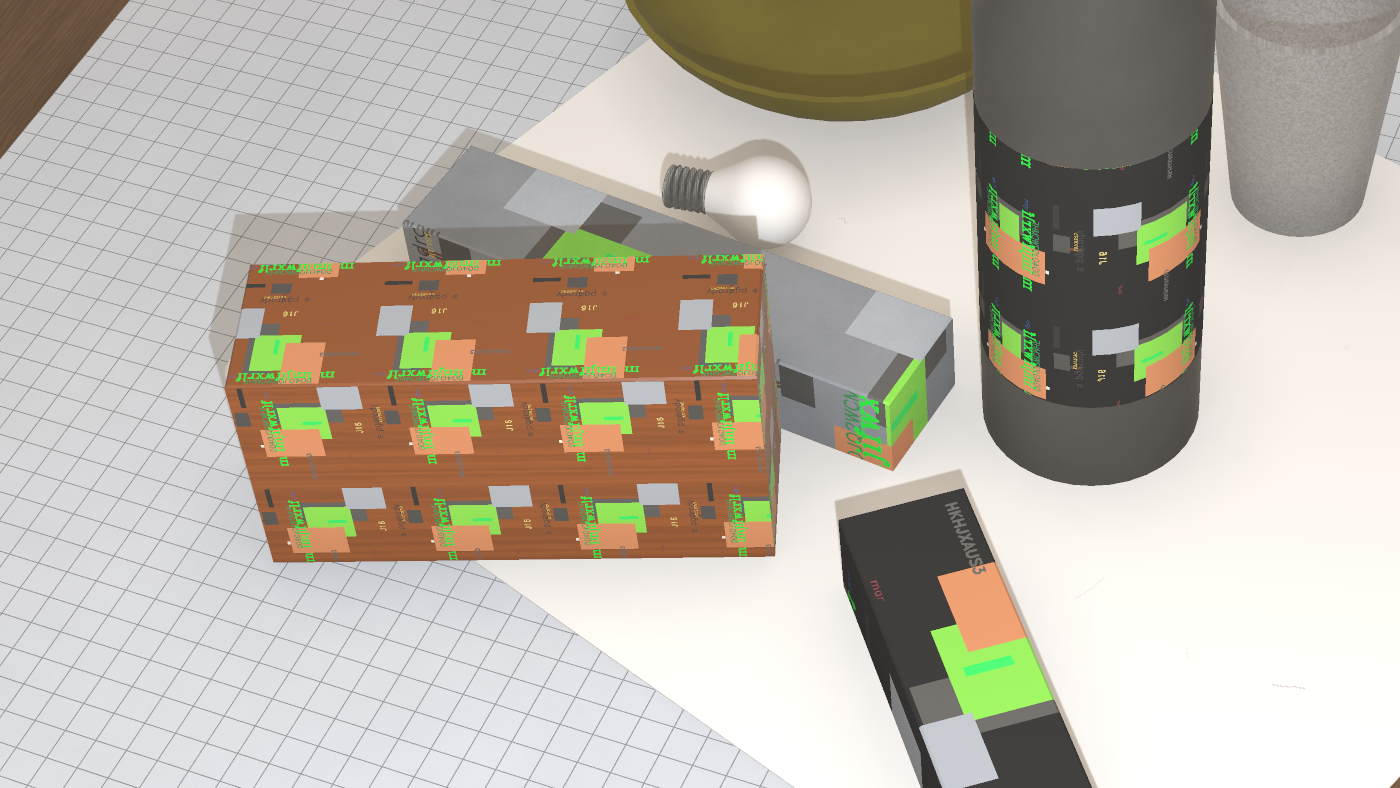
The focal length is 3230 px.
Please tell me the depth of the box near (510, 408) as seen from the camera. Tell me briefly.

1.055 m or so.

What distance is the spot at (697, 535) from the camera at? Tell me briefly.

Roughly 1.097 m.

Measure how much further back the spot at (324, 181) is relative to the spot at (516, 774). Tell me briefly.

Something like 0.201 m.

What distance is there between the bulb near (745, 198) and the box near (510, 408)? Tell me briefly.

Somewhere around 0.168 m.

Tell me how far into the scene the bulb near (745, 198) sits, measured from the camera. Tell me briefly.

Estimated at 1.182 m.

